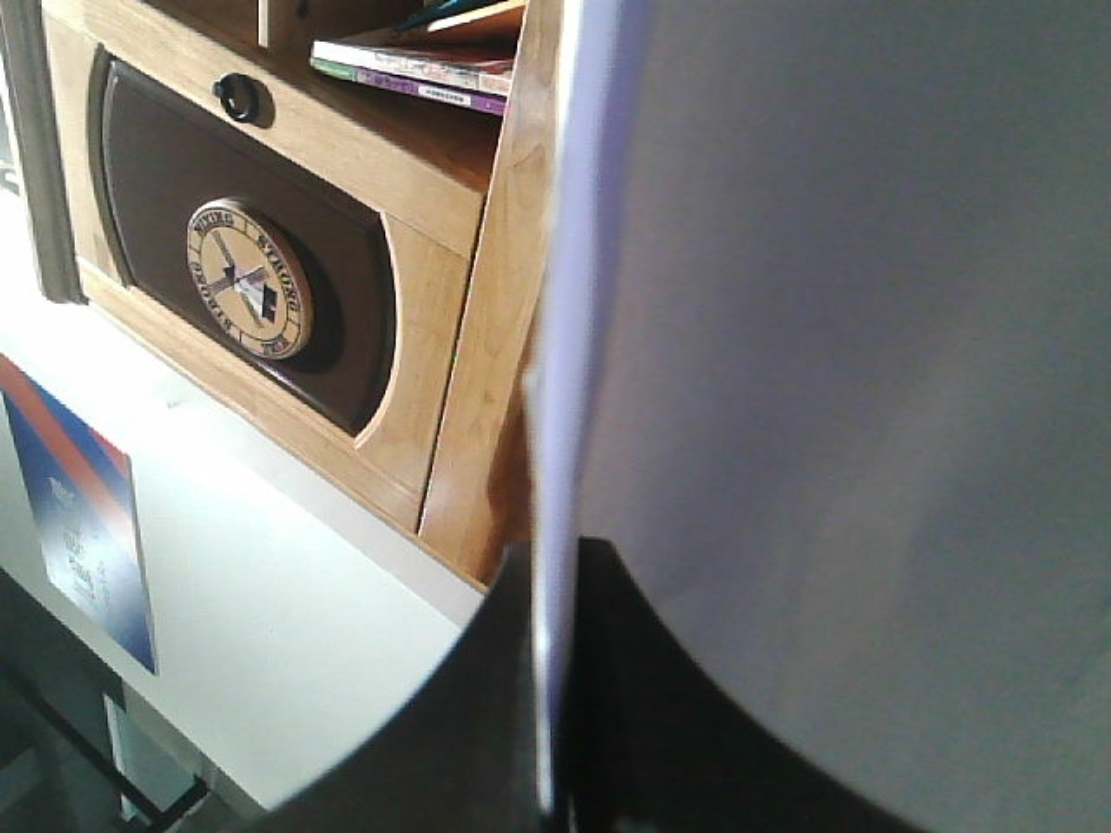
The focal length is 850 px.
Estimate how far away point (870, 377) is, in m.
0.14
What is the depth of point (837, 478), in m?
0.15
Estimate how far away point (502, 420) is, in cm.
79.9
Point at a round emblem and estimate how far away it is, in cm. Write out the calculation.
Location: (249, 276)
Edge pixels: (210, 201), (288, 356)
Span in the image = sqrt((288 - 210)**2 + (356 - 201)**2) = 174 px
Real span ~ 17.2 cm
Distance = focal length * real span / span in the image = 850 * 17.2 / 174 = 84.0 cm
